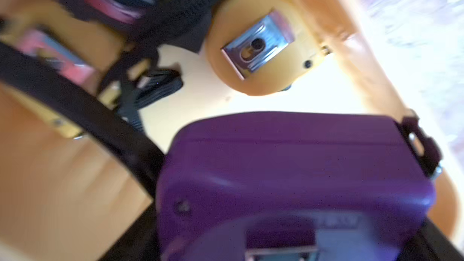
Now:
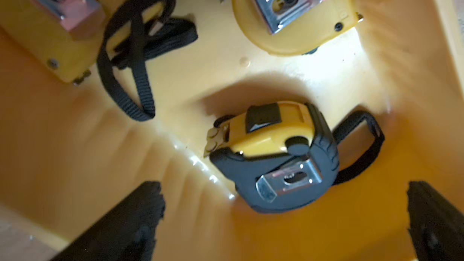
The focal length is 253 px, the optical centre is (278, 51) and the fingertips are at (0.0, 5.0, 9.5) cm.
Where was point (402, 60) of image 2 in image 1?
[373, 89]
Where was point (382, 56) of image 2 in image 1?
[359, 84]
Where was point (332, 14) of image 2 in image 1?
[299, 54]
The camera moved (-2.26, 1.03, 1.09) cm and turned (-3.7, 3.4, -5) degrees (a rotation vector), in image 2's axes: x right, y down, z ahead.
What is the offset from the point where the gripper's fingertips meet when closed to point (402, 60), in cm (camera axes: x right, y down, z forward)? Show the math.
Same point in image 1: (373, 89)
Lens distortion: small
Without the rotation = (373, 89) rotated by (3.7, -3.4, 5) degrees = (353, 79)
Shift in x = 353 - 402 = -49 px
Pixels from centre = 353 - 278 = 75 px
Depth = (focal length × move right - pixels from centre × move ahead) / shift = (253 × (-2.26) - 75 × 1.09) / (-49) = (-571.78 - 81.75) / (-49) = -653.53 / (-49) = 13.3 cm
Right of the camera = (x - centre x) × depth / focal length = (402 - 278) × 13.3 / 253 = 6.5 cm
Down from the camera = (y - centre y) × depth / focal length = (60 - 51) × 13.3 / 253 = 0.5 cm
Offset = (right, down, depth) - fingertips = (6.5, 0.5, 13.3) - (0.0, 5.0, 9.5) = (6.5, -4.5, 3.8) cm
Would closing now pinch that exact spot? no
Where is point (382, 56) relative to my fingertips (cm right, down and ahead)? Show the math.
Same point in image 1: (359, 84)
Lens distortion: small
Without the rotation = (359, 84) rotated by (3.7, -3.4, 5) degrees = (340, 73)
Shift in x = 340 - 382 = -42 px
Pixels from centre = 340 - 278 = 62 px
Depth = (focal length × move right - pixels from centre × move ahead) / shift = (253 × (-2.26) - 62 × 1.09) / (-42) = (-571.78 - 67.58) / (-42) = -639.36 / (-42) = 15.2 cm
Right of the camera = (x - centre x) × depth / focal length = (382 - 278) × 15.2 / 253 = 6.2 cm
Down from the camera = (y - centre y) × depth / focal length = (56 - 51) × 15.2 / 253 = 0.3 cm
Offset = (right, down, depth) - fingertips = (6.2, 0.3, 15.2) - (0.0, 5.0, 9.5) = (6.2, -4.7, 5.7) cm
Would closing now pinch that exact spot? no
